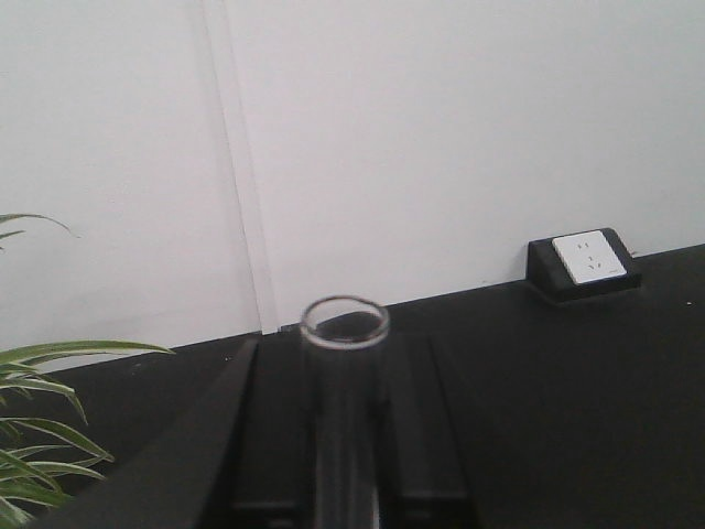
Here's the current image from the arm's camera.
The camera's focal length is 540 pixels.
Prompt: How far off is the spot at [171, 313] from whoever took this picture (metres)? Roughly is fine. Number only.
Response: 0.79

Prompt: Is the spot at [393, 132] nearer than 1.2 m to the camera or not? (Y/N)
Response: Y

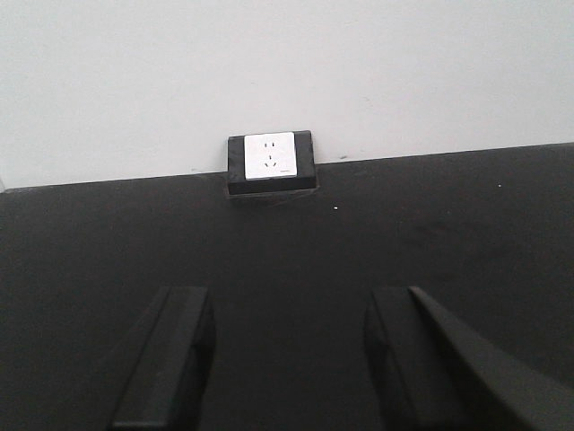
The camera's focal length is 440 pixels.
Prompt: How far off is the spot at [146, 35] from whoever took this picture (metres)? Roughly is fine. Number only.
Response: 0.68

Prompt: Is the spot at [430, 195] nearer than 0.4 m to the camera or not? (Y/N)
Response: N

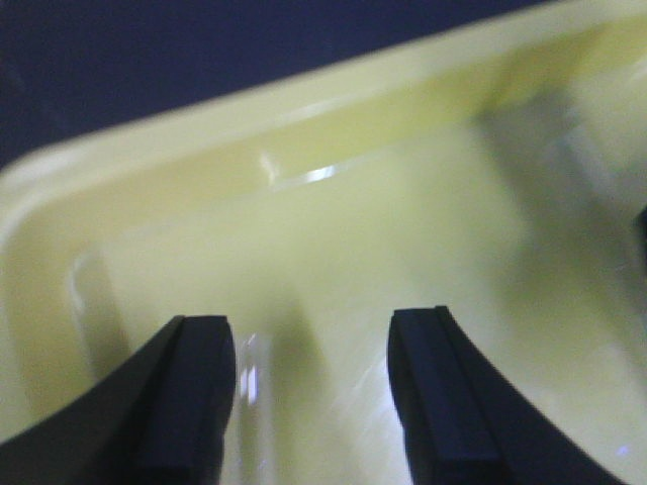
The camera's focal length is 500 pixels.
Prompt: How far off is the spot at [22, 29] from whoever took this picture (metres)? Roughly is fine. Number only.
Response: 0.21

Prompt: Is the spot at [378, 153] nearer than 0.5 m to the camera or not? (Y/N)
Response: Y

